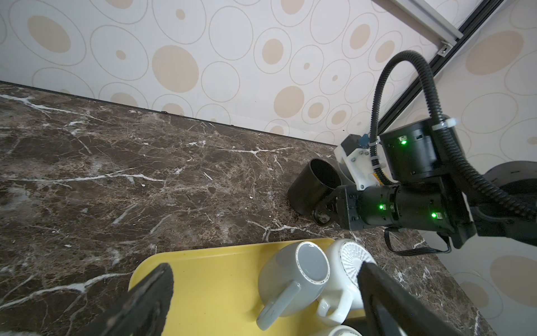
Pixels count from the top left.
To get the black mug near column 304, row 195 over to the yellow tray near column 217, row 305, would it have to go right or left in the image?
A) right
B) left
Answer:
B) left
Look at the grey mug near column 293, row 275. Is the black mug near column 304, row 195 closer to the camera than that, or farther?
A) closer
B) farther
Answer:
B) farther
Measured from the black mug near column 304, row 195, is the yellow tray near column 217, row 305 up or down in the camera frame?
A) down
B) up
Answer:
A) down
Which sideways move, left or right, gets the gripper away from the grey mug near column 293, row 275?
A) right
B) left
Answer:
B) left
